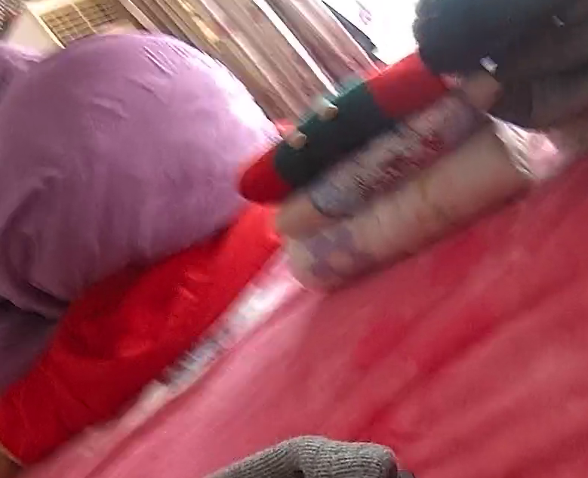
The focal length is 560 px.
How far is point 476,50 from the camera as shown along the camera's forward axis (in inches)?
12.40

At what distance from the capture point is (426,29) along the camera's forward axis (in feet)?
1.033

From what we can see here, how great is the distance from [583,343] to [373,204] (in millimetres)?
222

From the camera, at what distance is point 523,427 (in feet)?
0.599

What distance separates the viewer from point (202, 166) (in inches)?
28.32

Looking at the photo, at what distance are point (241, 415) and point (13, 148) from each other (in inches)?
19.46

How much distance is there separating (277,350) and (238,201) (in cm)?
35.7

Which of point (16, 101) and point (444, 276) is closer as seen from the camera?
point (444, 276)

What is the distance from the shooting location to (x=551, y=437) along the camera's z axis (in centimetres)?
16.9

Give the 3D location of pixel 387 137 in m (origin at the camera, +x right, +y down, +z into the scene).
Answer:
(0.062, -0.070, 0.376)

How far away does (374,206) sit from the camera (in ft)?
1.316

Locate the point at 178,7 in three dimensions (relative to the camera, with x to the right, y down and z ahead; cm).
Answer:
(-47.6, -95.3, 212.3)

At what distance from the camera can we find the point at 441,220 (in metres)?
0.378

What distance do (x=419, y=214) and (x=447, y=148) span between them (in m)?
0.051

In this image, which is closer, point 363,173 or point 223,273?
point 363,173

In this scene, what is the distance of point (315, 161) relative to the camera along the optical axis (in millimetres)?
405

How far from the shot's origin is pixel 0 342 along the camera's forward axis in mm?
803

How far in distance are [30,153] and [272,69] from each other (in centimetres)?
153.3

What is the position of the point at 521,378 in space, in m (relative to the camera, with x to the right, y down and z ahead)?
(0.090, 0.053, 0.205)

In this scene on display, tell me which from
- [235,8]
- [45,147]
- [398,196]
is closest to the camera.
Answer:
[398,196]

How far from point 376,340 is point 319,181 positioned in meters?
0.141

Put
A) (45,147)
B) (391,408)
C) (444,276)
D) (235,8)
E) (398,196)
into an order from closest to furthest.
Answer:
(391,408), (444,276), (398,196), (45,147), (235,8)

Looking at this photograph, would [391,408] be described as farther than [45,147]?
No
